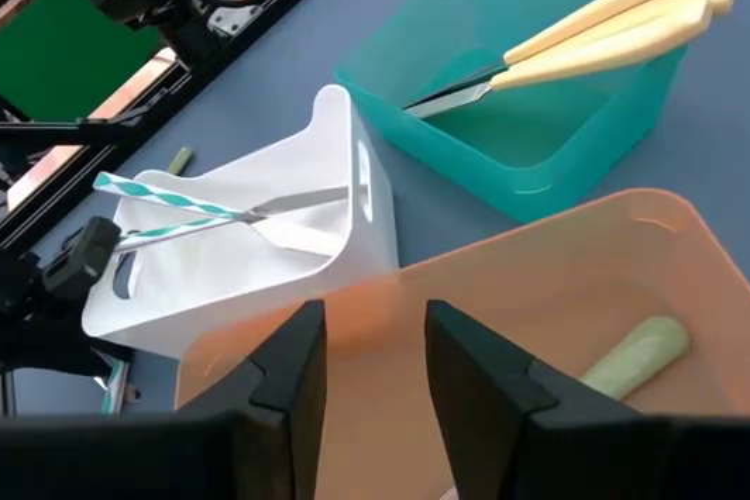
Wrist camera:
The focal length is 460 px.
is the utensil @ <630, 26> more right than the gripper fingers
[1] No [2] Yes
2

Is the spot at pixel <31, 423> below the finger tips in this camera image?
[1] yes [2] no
1

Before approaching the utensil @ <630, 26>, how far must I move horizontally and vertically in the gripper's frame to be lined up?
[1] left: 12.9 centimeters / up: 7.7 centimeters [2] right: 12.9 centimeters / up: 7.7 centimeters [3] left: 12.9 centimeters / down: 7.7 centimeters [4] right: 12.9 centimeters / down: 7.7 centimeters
2

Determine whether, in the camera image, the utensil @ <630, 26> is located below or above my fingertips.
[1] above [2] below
1

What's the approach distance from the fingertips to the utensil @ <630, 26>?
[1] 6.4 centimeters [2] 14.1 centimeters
2

